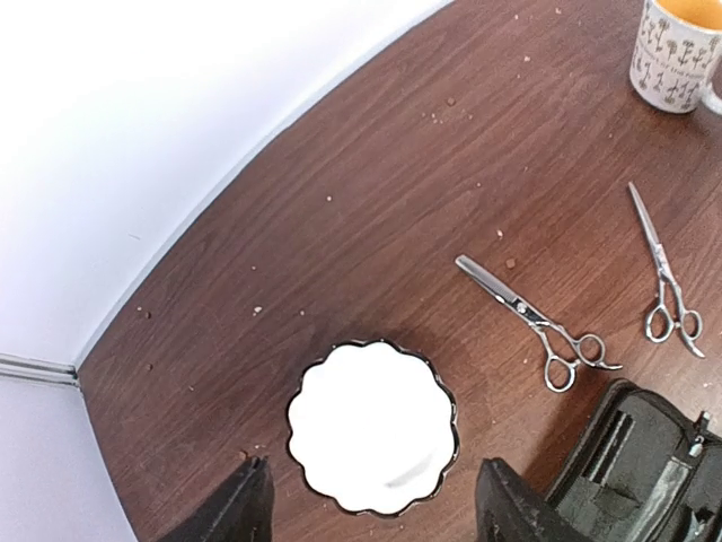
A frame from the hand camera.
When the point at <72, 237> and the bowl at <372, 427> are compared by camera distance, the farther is the point at <72, 237>.
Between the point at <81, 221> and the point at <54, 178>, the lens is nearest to the point at <54, 178>.
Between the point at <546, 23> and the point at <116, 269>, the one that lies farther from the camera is the point at <116, 269>.
